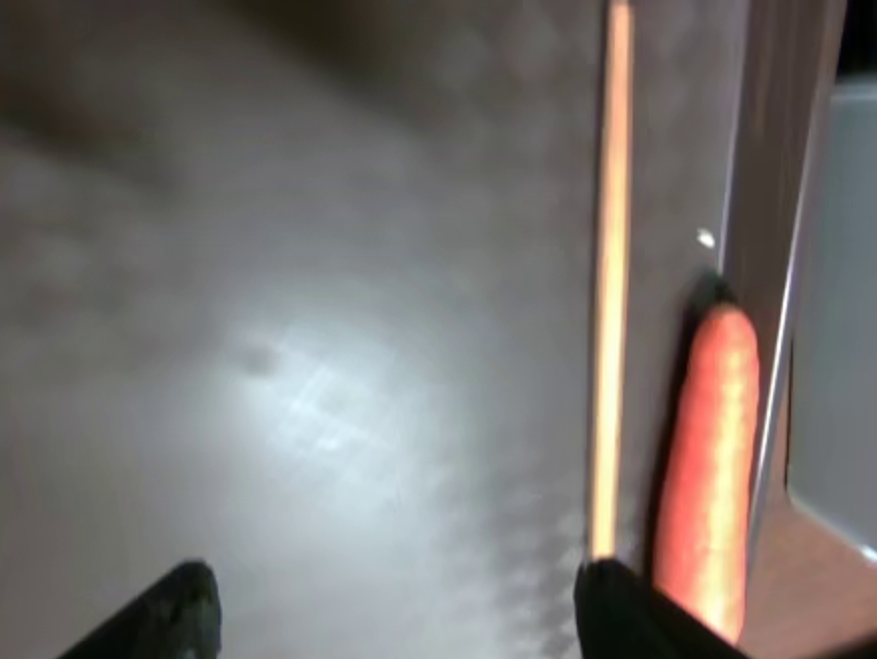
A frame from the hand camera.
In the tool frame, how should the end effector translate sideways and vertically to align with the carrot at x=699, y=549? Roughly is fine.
The sideways and vertical offset from the gripper's axis to the carrot at x=699, y=549 is 10 cm to the right and 7 cm down.
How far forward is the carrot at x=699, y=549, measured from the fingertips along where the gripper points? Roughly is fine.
Counting only the direction the gripper points, the carrot at x=699, y=549 is ahead of the jaw tips by 9 cm.
